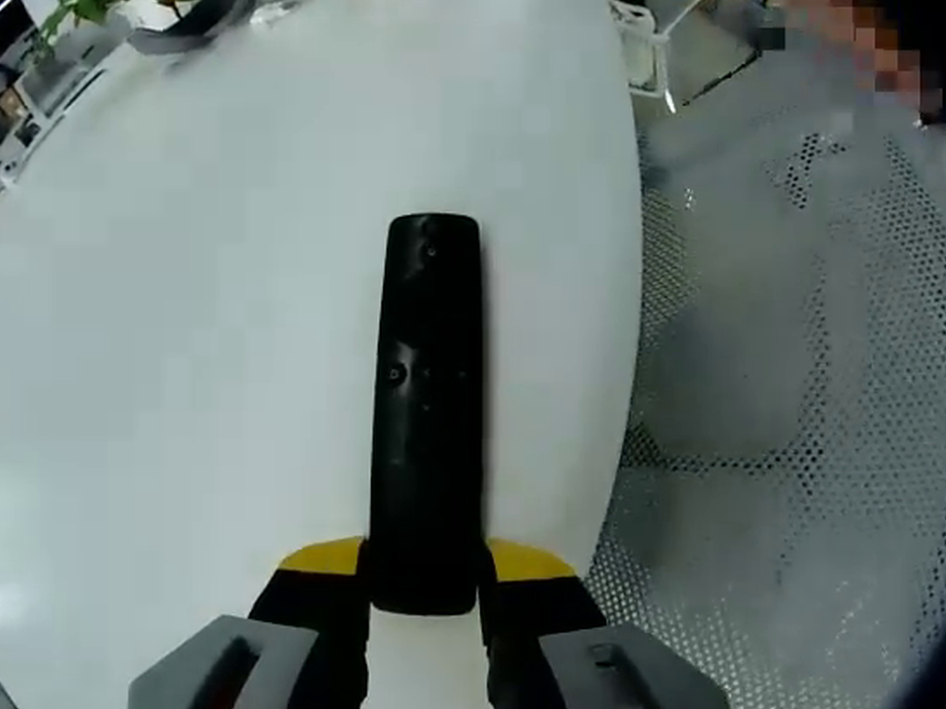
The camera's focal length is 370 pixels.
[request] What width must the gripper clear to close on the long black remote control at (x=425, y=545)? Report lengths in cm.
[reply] Maybe 3.6 cm.
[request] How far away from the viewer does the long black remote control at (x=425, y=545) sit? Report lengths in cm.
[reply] It's about 10.3 cm away.
